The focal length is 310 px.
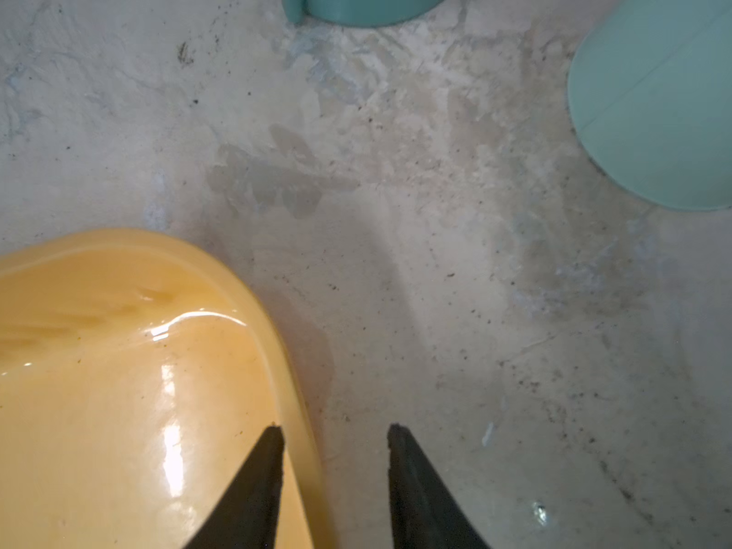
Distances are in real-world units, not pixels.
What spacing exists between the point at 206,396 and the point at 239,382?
0.015 metres

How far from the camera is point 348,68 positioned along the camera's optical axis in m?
0.161

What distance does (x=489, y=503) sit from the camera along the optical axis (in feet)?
0.445

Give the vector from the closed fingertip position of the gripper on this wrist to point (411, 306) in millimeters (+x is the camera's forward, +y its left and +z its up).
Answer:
(50, -29, 36)

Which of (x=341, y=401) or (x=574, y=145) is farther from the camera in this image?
(x=574, y=145)

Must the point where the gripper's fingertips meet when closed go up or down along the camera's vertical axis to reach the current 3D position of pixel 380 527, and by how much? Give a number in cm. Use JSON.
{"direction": "down", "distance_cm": 4.9}

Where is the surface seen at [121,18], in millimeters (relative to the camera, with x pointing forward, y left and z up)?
(158, 137, 133)

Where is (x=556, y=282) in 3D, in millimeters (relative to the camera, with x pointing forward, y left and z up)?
(151, -86, -3)

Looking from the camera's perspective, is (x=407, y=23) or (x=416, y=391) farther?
(x=407, y=23)

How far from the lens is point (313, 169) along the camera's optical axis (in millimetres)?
152

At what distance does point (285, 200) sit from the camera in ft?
0.488

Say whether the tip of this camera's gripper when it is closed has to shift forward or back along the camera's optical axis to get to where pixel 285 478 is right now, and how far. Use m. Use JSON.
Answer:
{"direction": "forward", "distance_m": 0.032}

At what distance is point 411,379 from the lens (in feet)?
0.462

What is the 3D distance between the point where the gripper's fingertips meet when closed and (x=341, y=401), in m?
0.042

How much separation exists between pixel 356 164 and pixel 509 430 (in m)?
0.133

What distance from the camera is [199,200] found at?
14.6 centimetres

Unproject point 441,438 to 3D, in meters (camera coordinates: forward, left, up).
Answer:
(0.138, -0.032, -0.066)

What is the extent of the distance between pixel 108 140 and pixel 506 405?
0.748 feet

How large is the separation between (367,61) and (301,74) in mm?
35

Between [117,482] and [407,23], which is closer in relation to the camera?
[117,482]

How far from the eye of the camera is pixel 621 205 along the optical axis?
0.159 metres

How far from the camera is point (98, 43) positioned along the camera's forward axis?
155mm

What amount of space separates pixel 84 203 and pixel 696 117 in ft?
0.859

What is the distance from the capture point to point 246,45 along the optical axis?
0.525 feet

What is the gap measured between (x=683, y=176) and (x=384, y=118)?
5.09 inches
